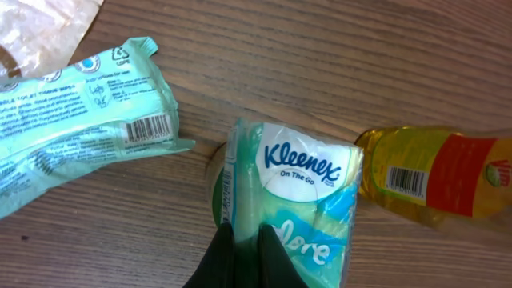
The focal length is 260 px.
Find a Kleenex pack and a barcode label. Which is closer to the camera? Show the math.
Kleenex pack: pixel (290, 175), depth ≈ 9.8 cm
Barcode label: pixel (406, 180), depth ≈ 15.8 cm
Compare the depths: 9.8 < 15.8
Closer to the camera: Kleenex pack
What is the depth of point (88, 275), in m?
0.174
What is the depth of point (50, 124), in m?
0.138
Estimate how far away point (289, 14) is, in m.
0.199
